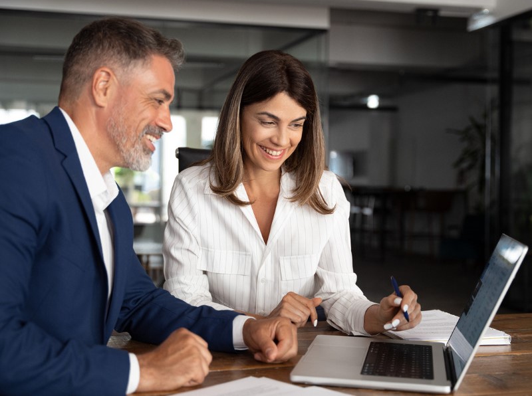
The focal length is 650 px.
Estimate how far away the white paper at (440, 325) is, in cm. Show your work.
Edges: (387, 332), (511, 341)
Actual size: about 30.6 cm
Apparent size = sqrt((511 - 387)^2 + (341 - 332)^2) = 124 px
Distance from the camera = focal length * actual size / apparent size = 650 * 30.6 / 124 = 160.4 cm
